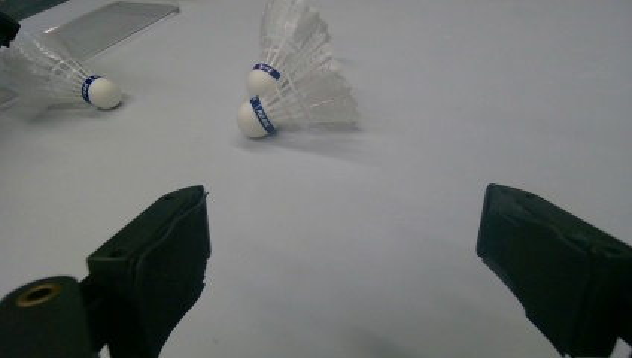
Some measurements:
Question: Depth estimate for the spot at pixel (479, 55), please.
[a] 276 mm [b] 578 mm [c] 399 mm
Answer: a

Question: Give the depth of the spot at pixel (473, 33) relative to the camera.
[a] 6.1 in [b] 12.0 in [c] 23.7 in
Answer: b

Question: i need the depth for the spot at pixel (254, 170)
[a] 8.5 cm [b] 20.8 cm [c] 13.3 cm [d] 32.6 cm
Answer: b

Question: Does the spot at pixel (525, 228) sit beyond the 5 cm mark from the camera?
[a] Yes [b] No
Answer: a

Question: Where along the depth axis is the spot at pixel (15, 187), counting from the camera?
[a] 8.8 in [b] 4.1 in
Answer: a

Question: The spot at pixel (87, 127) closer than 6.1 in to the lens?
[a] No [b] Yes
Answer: a

